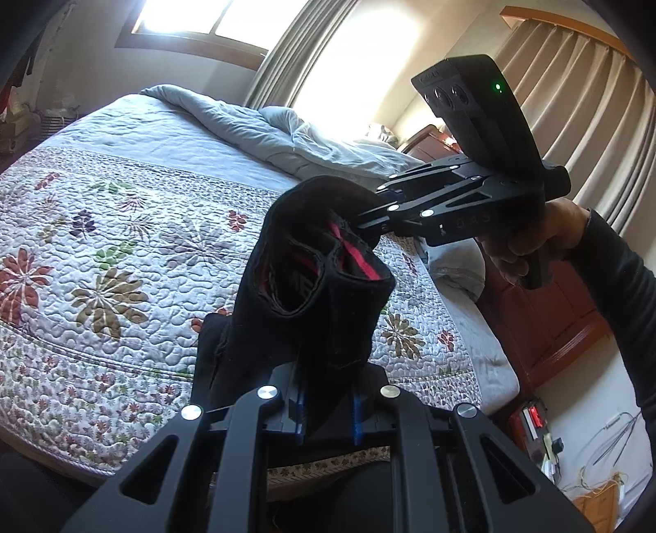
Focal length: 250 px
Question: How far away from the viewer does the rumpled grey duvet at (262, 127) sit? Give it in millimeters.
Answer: about 1050 mm

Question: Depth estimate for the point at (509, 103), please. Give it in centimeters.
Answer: about 8.6 cm

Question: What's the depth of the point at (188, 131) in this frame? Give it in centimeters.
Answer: about 87.9 cm

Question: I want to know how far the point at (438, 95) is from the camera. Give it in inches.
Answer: about 5.1 in

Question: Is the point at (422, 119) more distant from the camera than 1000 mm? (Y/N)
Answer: Y

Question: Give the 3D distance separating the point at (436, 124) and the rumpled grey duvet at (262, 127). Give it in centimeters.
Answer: about 136.9 cm

